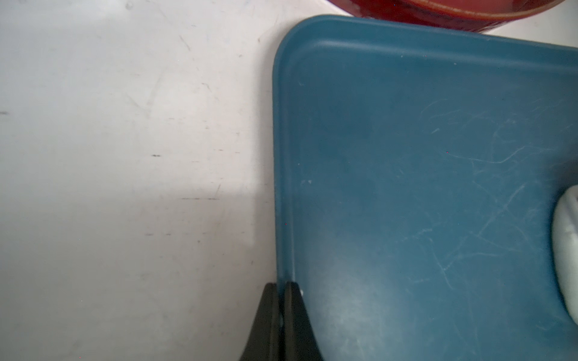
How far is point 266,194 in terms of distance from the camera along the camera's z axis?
10.1 cm

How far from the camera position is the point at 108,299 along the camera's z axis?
8.6 centimetres

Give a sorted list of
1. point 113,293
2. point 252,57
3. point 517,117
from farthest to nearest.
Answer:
point 517,117
point 252,57
point 113,293

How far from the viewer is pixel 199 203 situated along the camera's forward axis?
0.096 metres

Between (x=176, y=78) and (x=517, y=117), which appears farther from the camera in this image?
(x=517, y=117)

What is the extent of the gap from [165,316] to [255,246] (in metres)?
0.047

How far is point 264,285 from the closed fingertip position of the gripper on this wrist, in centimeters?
1.0

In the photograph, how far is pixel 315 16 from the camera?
0.386ft

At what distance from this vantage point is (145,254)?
90 millimetres

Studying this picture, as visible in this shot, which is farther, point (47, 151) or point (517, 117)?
point (517, 117)

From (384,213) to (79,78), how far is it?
0.159 metres

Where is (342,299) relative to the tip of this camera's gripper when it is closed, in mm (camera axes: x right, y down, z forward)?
(27, 5, 2)

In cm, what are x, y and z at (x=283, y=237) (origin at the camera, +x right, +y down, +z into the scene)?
(-0.1, 2.7, 9.5)

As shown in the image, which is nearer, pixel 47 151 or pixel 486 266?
pixel 47 151

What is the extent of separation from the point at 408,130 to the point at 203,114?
0.112 metres

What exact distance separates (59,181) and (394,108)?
0.167m

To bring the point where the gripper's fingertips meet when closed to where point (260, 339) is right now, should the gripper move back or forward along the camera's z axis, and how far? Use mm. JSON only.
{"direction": "back", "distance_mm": 35}

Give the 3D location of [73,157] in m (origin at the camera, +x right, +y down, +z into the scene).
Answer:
(-0.094, -0.008, 0.089)

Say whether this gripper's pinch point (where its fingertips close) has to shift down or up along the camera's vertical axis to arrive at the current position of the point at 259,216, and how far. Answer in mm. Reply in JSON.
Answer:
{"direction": "up", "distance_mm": 32}

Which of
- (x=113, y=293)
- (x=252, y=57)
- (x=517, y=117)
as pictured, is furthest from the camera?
(x=517, y=117)

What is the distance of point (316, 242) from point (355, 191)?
32 millimetres

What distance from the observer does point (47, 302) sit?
3.24 inches

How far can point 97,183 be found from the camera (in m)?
0.090

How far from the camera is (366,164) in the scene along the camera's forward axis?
108 millimetres

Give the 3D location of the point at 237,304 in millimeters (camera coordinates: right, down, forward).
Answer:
(-22, 56, 95)

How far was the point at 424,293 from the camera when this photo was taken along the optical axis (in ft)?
0.336

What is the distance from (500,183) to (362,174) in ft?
0.283
